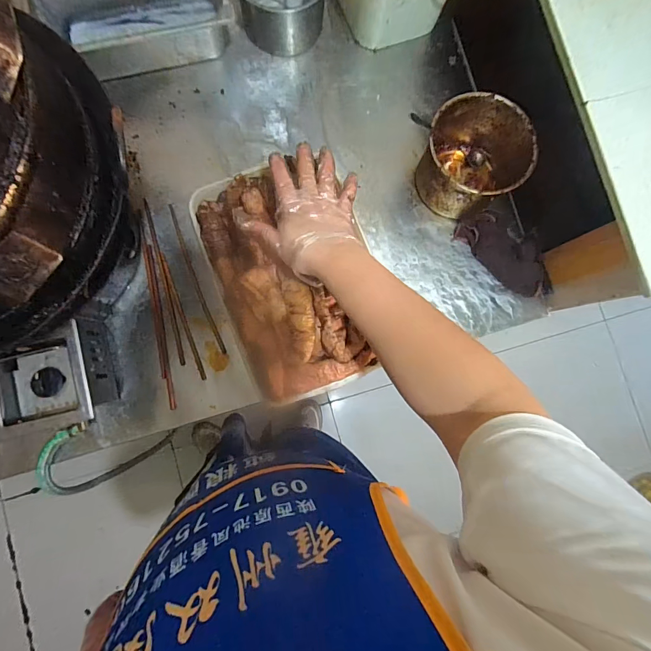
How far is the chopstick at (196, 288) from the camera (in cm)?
66.2
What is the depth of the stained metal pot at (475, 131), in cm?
65.4
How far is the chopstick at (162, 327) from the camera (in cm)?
65.1
